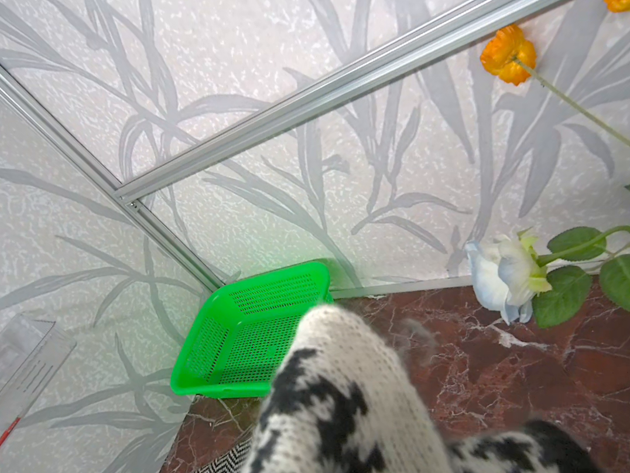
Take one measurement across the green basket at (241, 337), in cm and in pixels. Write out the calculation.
Physical span: about 29.9 cm
Edges: (203, 395), (293, 266)
Apparent span = sqrt((293 - 203)^2 + (395 - 266)^2) = 157 px
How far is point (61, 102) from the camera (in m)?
0.74
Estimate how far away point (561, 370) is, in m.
0.52
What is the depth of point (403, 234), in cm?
70.3
